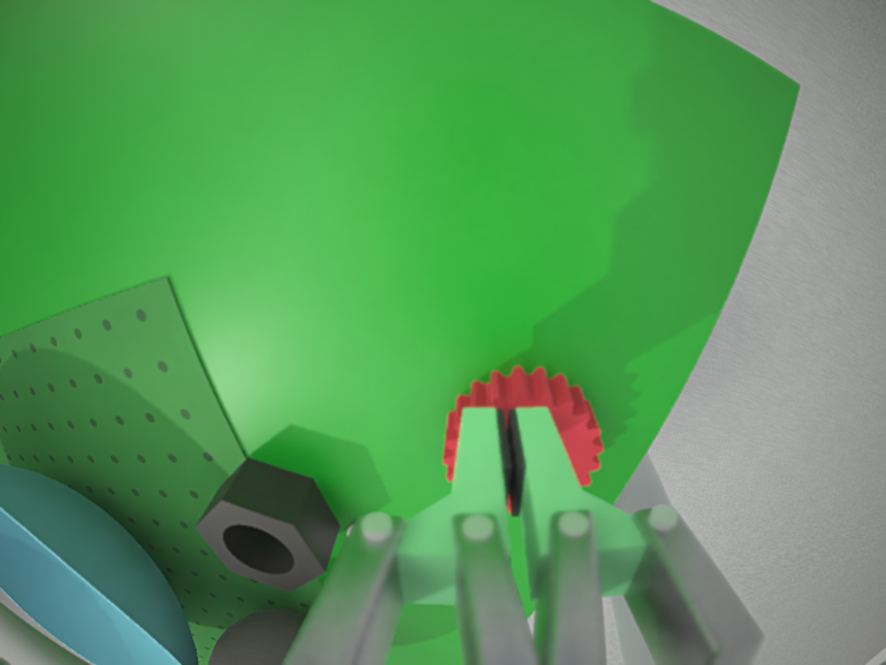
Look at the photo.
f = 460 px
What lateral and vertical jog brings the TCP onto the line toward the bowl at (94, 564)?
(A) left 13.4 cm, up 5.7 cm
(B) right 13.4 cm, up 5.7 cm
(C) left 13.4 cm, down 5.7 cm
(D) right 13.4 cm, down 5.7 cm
C
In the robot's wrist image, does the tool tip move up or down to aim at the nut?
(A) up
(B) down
B
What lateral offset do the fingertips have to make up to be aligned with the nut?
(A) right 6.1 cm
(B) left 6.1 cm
B
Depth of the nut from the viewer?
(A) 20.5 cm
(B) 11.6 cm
B
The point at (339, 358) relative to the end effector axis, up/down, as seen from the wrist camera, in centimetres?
up 0.9 cm
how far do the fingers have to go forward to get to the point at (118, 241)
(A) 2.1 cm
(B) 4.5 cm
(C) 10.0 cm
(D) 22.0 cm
A
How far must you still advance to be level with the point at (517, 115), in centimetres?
1.7 cm
